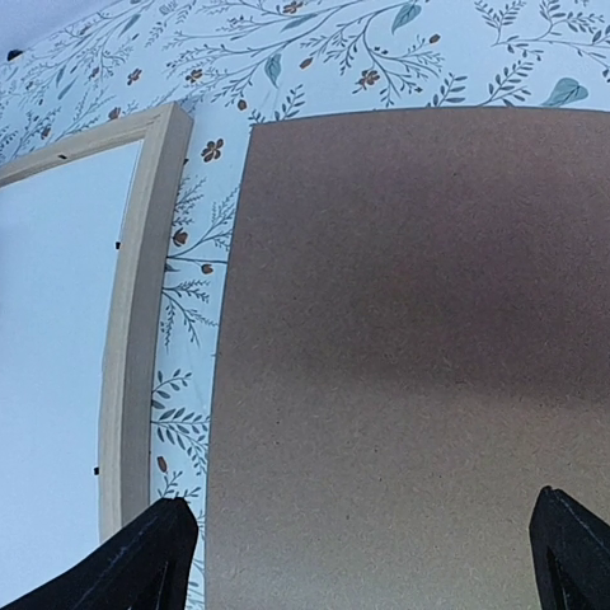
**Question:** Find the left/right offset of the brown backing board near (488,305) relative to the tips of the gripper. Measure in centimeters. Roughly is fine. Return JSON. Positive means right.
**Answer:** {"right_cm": 6}

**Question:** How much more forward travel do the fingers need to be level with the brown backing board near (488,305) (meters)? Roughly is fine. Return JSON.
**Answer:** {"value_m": 0.11}

